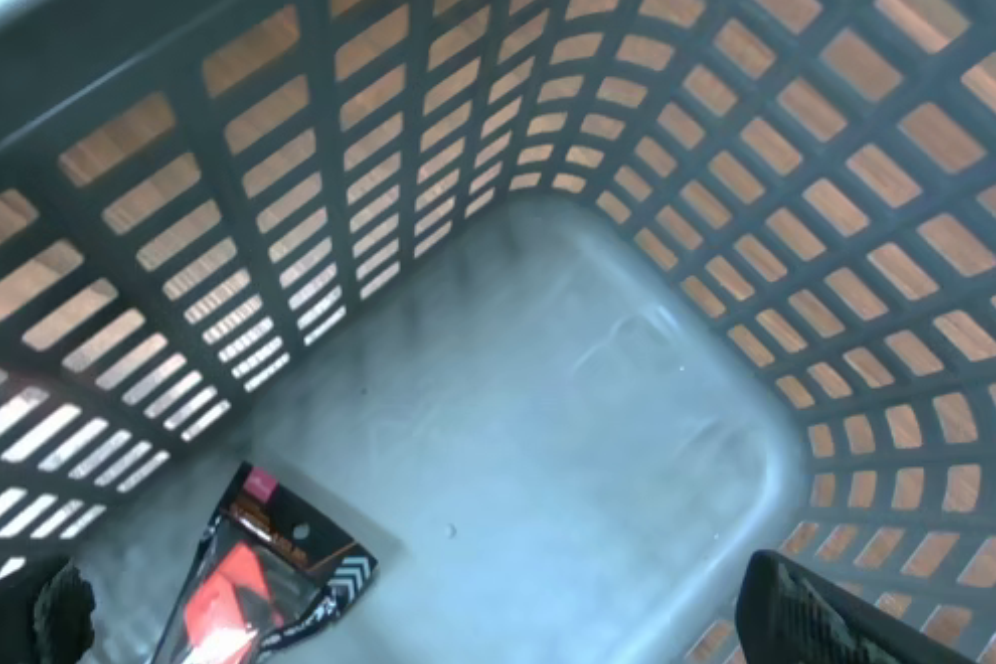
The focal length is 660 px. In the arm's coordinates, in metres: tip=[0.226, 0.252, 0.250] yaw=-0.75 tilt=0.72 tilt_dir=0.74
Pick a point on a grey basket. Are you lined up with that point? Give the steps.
Grey basket: at (133, 166)
Where the gripper would land, going straight down: (377, 547)
Gap right in the picture: about -0.061 m
Gap up in the picture: about 0.087 m
Picture right, in the arm's axes = (cos(yaw), sin(yaw)) = (cos(-0.75), sin(-0.75)) = (0.732, -0.682)
Picture up, in the arm's axes = (-sin(yaw), cos(yaw)) = (0.682, 0.732)
Move = gap right * picture right + gap up * picture up = -0.061 * (0.732, -0.682) + 0.087 * (0.682, 0.732) = (0.015, 0.105) m
New position = tip + move = (0.226, 0.252) + (0.015, 0.105) = (0.241, 0.357) m
Length of the move = sqrt(0.015^2 + 0.105^2) = 0.106 m
Lined up (within 0.02 m)? 0.106 >= 0.02, so no
